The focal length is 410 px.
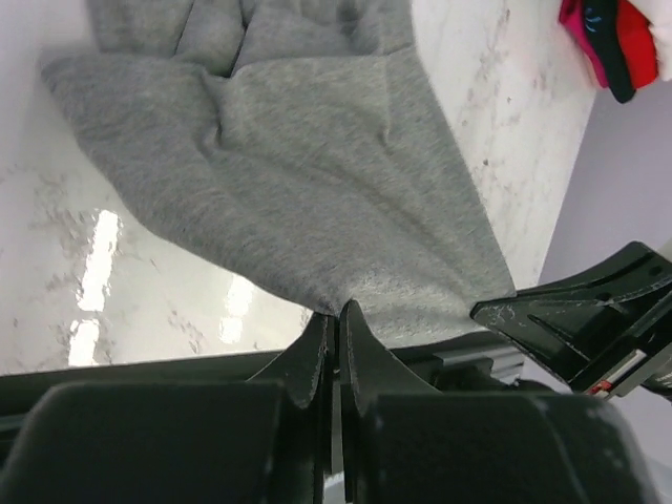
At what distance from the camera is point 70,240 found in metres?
0.21

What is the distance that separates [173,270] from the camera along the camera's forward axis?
0.836ft

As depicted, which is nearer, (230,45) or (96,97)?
(96,97)

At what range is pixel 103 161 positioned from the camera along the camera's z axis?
19.1 cm

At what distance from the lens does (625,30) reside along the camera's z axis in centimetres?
54.1

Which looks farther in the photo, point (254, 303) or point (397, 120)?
point (254, 303)

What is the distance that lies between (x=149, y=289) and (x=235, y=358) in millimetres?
93

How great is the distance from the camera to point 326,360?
3.45 inches

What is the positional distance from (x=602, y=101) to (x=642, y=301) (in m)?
0.69

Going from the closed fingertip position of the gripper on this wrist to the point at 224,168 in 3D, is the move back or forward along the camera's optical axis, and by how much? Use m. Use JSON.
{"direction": "forward", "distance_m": 0.056}

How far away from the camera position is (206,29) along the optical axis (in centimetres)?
22.3

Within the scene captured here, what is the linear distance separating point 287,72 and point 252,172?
0.232 ft

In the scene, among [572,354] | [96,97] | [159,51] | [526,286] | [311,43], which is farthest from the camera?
[526,286]

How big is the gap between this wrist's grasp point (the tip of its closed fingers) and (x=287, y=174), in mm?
102

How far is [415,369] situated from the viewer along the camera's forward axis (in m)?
0.53

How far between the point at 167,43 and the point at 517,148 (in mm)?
487

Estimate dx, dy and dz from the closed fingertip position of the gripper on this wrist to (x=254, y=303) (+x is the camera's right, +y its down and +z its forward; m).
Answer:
(-0.063, 0.019, 0.159)

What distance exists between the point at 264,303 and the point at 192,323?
0.189 ft

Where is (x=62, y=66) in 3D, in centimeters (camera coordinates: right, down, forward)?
(-12.6, -8.4, 18.3)

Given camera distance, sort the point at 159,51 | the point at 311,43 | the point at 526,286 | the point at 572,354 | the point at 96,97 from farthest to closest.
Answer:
the point at 526,286 → the point at 572,354 → the point at 311,43 → the point at 159,51 → the point at 96,97

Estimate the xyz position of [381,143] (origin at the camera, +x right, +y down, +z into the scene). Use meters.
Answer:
(0.025, -0.070, 0.262)

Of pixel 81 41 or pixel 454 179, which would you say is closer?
pixel 81 41

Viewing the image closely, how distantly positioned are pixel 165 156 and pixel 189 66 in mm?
59

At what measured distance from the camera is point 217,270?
0.910ft

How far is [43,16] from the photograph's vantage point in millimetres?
179

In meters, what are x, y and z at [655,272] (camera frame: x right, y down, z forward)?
(0.197, 0.012, 0.255)

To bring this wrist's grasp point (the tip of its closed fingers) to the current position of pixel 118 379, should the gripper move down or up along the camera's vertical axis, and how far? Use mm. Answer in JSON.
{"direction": "down", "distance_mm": 58}
